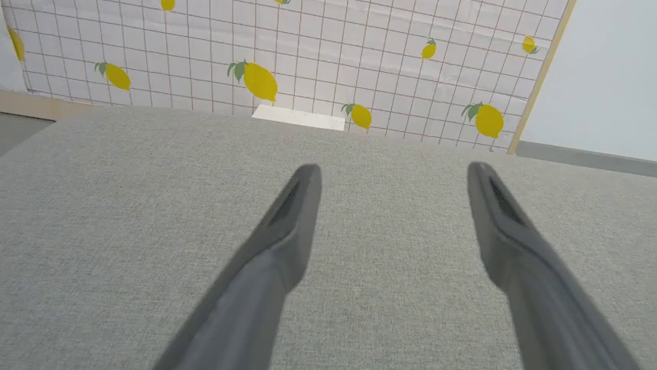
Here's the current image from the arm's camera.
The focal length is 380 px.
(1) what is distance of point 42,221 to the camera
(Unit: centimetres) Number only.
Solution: 29.6
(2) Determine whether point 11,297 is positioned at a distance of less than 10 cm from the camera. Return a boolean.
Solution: False
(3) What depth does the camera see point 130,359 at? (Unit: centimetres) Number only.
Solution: 21.6
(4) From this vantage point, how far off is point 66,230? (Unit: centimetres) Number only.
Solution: 28.9
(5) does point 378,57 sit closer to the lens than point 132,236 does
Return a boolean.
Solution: False
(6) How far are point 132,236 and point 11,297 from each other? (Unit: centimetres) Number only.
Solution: 7.1
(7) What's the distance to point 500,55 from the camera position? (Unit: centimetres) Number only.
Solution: 84.3
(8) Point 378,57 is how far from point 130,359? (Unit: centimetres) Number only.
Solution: 80.5
